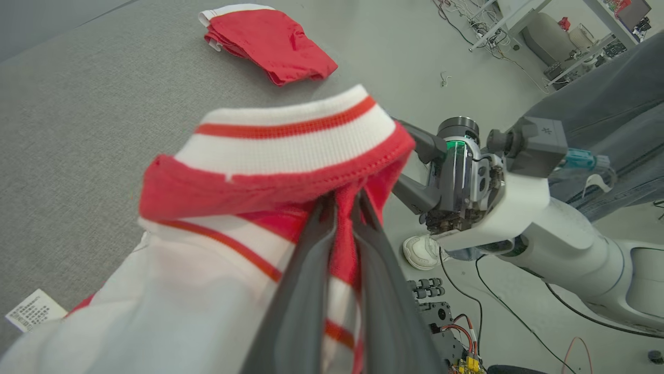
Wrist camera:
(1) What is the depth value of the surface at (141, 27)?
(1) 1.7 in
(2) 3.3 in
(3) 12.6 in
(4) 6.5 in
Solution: (3)
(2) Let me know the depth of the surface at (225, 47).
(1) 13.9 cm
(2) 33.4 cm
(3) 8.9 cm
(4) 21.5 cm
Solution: (2)
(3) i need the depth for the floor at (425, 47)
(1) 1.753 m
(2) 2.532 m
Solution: (1)
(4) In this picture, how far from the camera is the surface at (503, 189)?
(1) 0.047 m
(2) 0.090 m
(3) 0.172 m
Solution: (3)
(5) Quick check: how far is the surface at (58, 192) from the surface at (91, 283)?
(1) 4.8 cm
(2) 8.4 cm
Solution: (2)
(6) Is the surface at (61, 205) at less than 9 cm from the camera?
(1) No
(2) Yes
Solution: (1)
